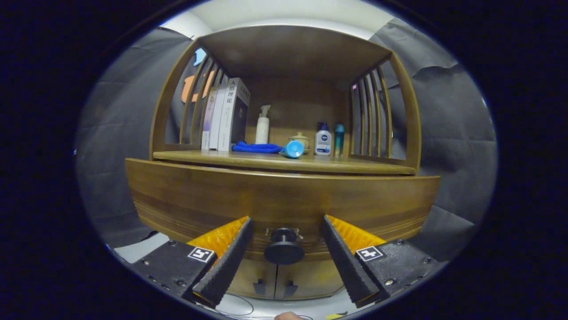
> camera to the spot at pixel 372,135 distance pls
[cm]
~38.4 cm.
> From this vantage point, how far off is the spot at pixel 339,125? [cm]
~51.3 cm.
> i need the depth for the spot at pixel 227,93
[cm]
~36.4 cm.
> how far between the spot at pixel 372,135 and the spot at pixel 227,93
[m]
~0.475 m.
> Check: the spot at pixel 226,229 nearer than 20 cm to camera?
Yep.
